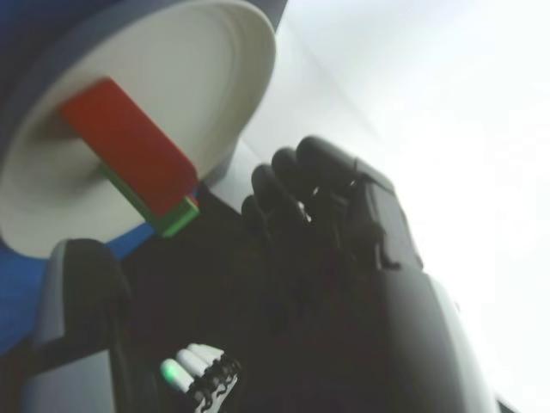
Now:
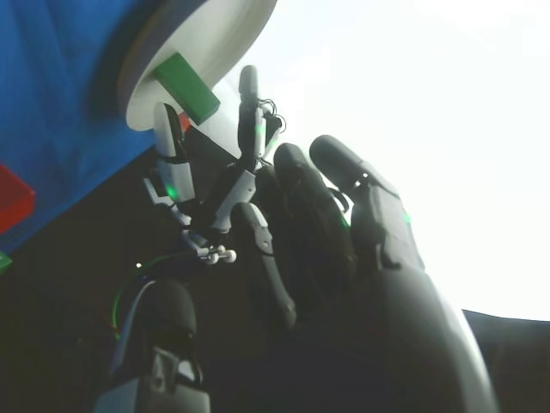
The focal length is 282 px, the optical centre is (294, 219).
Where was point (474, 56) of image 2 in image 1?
out of view
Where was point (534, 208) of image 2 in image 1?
out of view
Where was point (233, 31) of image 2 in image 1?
[227, 105]
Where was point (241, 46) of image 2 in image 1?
[241, 122]
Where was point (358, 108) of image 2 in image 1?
[417, 181]
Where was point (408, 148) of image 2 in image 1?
[497, 234]
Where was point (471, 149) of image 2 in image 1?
out of view
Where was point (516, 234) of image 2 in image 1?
out of view
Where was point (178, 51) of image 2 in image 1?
hidden
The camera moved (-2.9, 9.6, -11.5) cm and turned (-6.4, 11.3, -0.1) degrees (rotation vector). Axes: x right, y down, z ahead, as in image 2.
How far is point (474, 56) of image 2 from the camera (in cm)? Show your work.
In image 1: out of view, so can't triangulate
Depth by eye ≈ 32.1 cm
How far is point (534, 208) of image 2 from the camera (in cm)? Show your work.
In image 1: out of view, so can't triangulate
Depth by eye ≈ 43.4 cm
